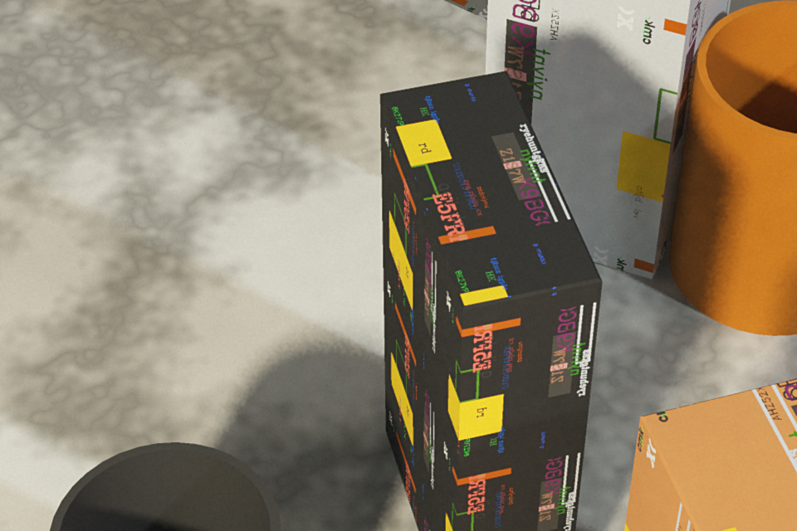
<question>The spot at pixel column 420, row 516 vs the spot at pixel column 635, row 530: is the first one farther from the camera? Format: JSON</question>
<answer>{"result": true}</answer>
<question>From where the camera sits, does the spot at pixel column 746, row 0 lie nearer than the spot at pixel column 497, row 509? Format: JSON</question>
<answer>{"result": false}</answer>
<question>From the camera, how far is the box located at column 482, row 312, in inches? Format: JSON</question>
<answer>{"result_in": 20.3}</answer>
